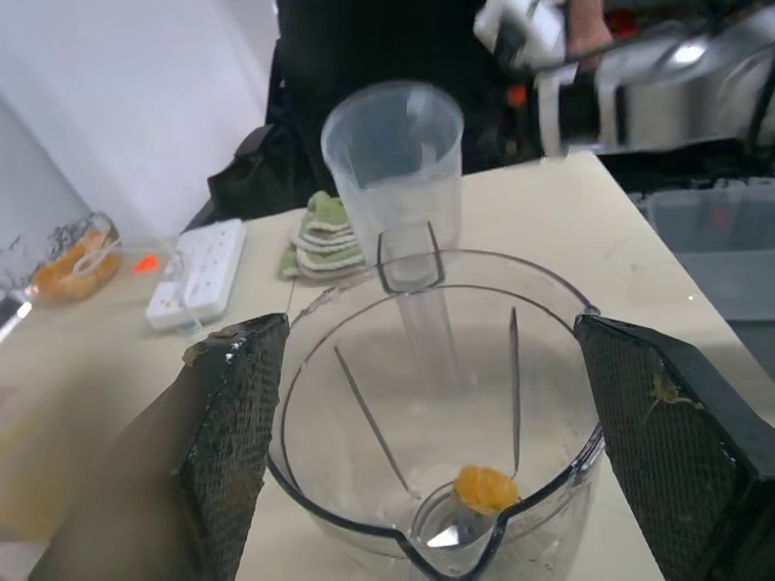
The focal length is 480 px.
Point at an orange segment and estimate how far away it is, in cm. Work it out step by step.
Location: (486, 489)
Opposite edges: (476, 511), (496, 471)
Size in the image = sqrt((496 - 476)^2 + (511 - 471)^2) = 45 px
Real size: about 2.5 cm
Depth = focal length * real size / size in the image = 480 * 2.5 / 45 = 26.7 cm
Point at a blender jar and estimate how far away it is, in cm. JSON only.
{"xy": [345, 386], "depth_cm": 23.3}
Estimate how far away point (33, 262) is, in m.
0.649
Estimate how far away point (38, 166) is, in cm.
86.4
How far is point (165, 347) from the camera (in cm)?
51.3
